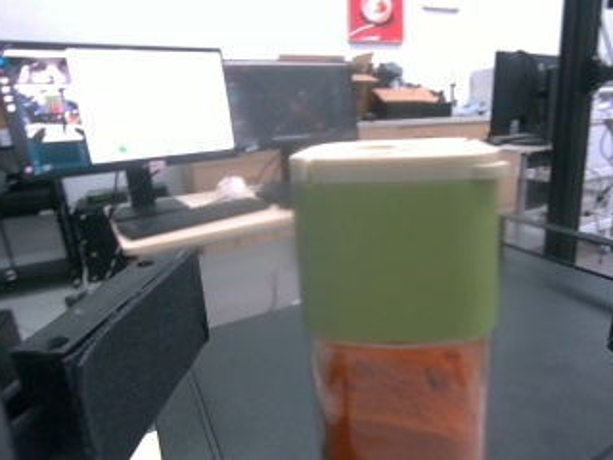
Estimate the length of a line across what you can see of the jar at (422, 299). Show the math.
Physical size ≈ 5.8 cm
Edge pixels: (301, 299), (497, 299)
Apparent size = 497 - 301 = 196 px
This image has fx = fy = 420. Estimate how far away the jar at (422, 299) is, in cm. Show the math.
Distance = focal length × physical size / apparent size = 420 × 5.8 / 196 = 12.4 cm
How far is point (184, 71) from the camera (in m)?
1.323
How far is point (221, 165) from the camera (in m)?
2.367
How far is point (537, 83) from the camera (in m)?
1.881
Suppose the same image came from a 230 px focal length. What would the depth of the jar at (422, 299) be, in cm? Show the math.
Distance = focal length × physical size / apparent size = 230 × 5.8 / 196 = 6.8 cm
